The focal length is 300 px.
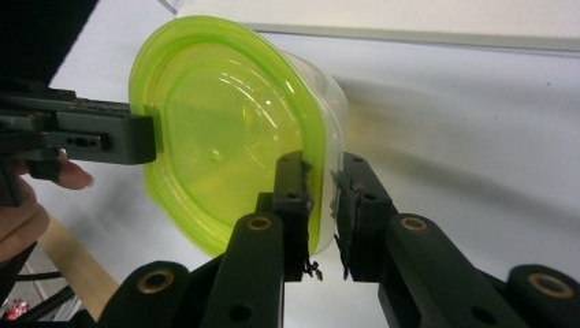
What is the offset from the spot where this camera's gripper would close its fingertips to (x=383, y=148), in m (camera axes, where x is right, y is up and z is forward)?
(0.044, 0.017, 0.052)

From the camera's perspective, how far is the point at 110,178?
0.279 metres

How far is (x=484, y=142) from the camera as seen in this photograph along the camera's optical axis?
0.142 metres

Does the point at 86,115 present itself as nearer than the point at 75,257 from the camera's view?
Yes

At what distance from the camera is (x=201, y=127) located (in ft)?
0.438

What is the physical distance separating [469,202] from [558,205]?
0.104ft

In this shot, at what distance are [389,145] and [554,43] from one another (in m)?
0.084

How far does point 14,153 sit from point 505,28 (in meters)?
0.233

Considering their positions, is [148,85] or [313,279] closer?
[148,85]

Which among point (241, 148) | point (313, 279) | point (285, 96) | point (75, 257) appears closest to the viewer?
point (285, 96)

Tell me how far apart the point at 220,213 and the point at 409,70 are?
0.433 ft

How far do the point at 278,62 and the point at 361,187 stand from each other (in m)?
0.049

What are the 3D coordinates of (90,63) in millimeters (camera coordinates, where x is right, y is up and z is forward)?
(-250, 128, 372)

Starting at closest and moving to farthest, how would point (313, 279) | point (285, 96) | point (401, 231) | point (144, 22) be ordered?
1. point (401, 231)
2. point (285, 96)
3. point (313, 279)
4. point (144, 22)

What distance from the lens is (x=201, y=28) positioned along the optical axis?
10.6 cm

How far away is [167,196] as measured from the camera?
0.153 metres

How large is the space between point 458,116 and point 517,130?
0.084 feet

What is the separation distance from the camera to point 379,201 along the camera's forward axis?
0.249 ft

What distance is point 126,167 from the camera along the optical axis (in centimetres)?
27.2

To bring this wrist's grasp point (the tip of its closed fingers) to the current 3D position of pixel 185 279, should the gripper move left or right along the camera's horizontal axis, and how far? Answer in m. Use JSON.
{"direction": "left", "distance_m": 0.029}

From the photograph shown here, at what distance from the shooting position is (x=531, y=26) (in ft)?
0.447

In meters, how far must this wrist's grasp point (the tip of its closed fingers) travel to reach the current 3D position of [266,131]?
0.029

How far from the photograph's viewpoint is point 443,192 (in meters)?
0.144

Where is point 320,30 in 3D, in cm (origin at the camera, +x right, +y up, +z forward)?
(2.2, 9.1, 20.2)

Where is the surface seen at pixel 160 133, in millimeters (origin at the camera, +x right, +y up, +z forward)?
(-61, 15, 142)

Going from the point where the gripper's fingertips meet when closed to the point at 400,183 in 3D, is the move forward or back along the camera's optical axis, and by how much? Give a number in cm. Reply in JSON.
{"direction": "forward", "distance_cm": 4.3}

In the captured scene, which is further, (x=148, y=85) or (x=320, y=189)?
(x=148, y=85)
